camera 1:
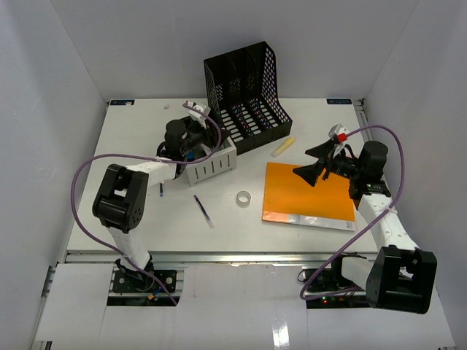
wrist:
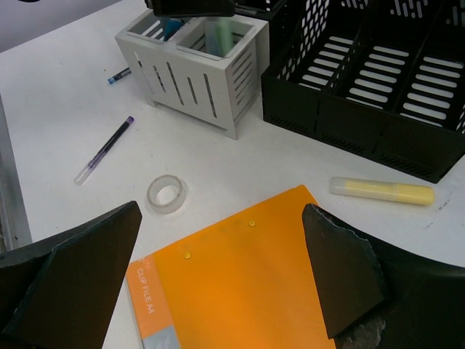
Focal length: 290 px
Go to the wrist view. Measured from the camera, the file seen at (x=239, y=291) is 31.2 cm away.
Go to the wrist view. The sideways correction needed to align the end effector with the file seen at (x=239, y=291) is 1.3 cm right.
